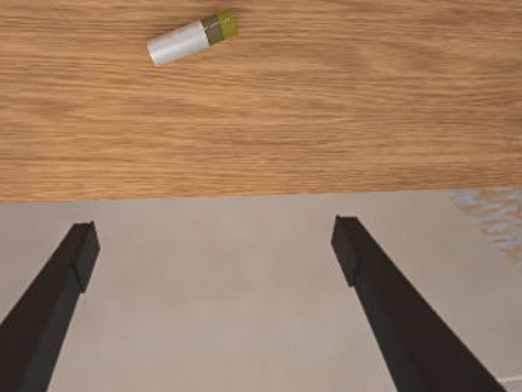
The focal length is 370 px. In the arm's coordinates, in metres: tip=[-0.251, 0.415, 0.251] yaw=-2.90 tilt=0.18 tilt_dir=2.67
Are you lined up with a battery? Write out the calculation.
Battery: pixel (193, 37)
Where the gripper would land: (167, 15)
Gap right in the picture ≈ 0.017 m
Gap up in the picture ≈ -0.012 m
Picture right, in the arm's axes = (cos(yaw), sin(yaw)) = (cos(-2.90), sin(-2.90)) = (-0.971, -0.239)
Picture up, in the arm's axes = (-sin(yaw), cos(yaw)) = (0.239, -0.971)
Move = gap right * picture right + gap up * picture up = 0.017 * (-0.971, -0.239) + (-0.012) * (0.239, -0.971) = (-0.019, 0.008) m
New position = tip + move = (-0.251, 0.415) + (-0.019, 0.008) = (-0.270, 0.423) m
Length of the move = sqrt((-0.019)^2 + 0.008^2) = 0.021 m
Lined up (within 0.02 m)? 0.021 >= 0.02, so no
